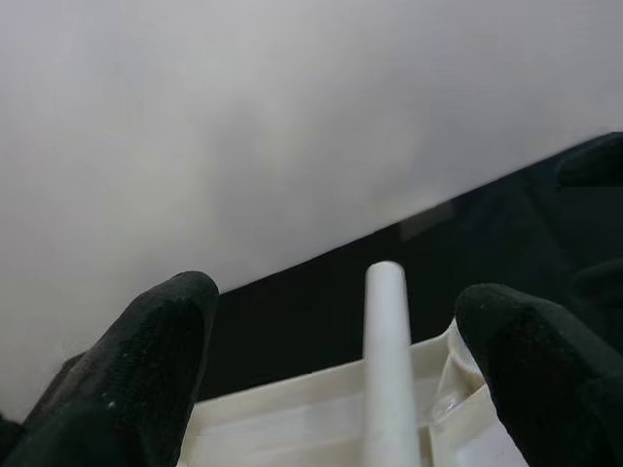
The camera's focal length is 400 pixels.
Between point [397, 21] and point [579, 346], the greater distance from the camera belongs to point [397, 21].
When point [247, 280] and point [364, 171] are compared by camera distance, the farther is point [247, 280].
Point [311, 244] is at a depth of 49.7 centimeters.
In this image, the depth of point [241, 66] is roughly 38.7 centimeters.
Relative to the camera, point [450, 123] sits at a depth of 40.3 centimeters.
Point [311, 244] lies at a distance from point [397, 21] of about 26.5 centimeters.
